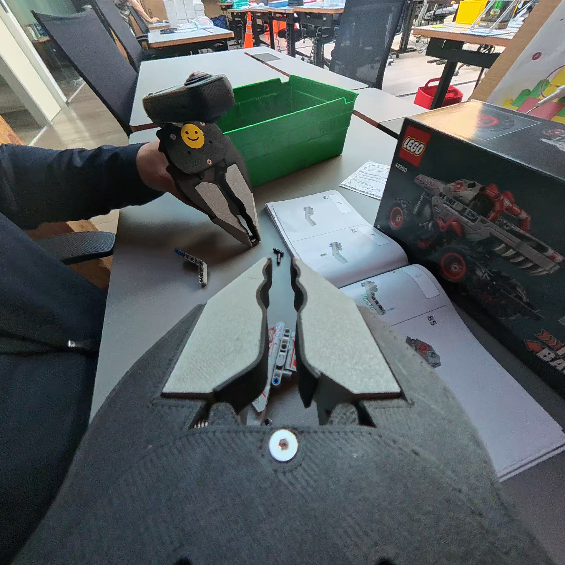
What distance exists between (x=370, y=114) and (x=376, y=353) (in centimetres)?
74.7

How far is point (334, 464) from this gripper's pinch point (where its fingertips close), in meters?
0.12

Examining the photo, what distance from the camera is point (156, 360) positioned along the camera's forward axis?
72mm

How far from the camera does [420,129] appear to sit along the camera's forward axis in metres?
0.22

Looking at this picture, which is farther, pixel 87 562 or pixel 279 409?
pixel 279 409

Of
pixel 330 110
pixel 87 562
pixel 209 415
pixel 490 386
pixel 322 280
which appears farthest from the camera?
pixel 330 110

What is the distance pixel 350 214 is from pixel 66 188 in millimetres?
407

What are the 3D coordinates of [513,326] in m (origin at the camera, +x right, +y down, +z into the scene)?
(0.205, 0.039, 0.210)

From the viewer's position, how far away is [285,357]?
0.22m

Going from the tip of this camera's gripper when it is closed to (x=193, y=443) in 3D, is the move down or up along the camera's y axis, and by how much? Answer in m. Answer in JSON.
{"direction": "down", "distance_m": 0.048}

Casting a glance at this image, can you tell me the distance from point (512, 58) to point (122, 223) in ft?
1.84

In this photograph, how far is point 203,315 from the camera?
0.09 m

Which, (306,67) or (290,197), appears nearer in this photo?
(290,197)

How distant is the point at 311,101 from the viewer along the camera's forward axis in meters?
0.51

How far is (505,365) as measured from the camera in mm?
216

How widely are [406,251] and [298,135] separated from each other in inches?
10.76

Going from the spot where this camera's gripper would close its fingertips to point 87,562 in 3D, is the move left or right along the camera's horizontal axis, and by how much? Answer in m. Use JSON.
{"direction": "left", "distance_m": 0.029}

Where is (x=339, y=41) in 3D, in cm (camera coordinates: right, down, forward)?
(33.5, -142.0, 139.4)

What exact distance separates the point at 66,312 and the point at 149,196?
0.18m

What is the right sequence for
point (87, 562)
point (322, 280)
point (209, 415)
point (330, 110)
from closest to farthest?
1. point (87, 562)
2. point (209, 415)
3. point (322, 280)
4. point (330, 110)

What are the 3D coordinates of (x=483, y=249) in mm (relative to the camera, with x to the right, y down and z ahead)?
(177, -29, 209)

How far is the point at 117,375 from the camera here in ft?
0.77

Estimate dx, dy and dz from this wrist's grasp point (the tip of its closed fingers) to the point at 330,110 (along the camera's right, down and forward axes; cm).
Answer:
(8.3, -27.9, 25.2)

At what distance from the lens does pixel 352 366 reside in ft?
0.23

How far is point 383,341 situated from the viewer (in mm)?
80

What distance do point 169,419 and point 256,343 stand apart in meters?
0.03

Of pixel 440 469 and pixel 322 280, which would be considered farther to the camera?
pixel 322 280
